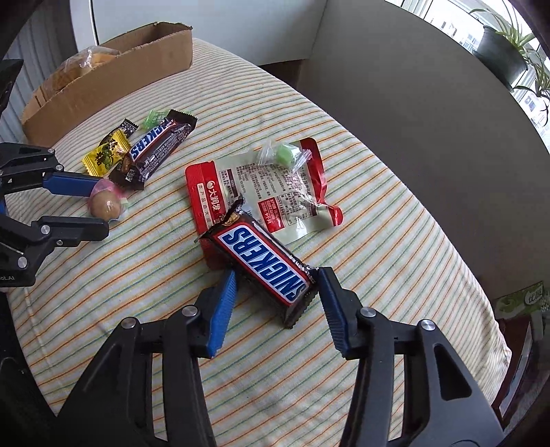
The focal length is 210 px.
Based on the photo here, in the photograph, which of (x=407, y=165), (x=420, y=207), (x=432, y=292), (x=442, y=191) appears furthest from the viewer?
(x=407, y=165)

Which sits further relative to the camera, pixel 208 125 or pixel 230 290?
pixel 208 125

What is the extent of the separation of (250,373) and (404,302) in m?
0.121

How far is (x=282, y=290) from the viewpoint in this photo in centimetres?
10.4

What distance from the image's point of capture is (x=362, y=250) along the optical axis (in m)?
0.144

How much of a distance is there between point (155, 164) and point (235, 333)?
0.131 meters

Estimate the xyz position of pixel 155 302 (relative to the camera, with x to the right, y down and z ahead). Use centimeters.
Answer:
(-7.4, 5.1, 10.7)

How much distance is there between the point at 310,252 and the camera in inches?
5.39

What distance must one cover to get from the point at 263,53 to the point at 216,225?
0.586 meters

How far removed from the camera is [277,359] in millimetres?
104

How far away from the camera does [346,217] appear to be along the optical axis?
0.501ft

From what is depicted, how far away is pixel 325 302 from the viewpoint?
0.096m

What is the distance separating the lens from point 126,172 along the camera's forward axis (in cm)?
13.0

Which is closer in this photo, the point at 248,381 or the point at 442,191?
the point at 248,381

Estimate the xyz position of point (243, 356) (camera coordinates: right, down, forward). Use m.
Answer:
(-0.019, 0.080, 0.102)

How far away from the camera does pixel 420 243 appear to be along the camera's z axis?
155mm

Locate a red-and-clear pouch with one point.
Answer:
(272,185)

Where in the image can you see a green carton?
(523,298)

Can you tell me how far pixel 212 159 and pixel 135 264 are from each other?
0.320 feet
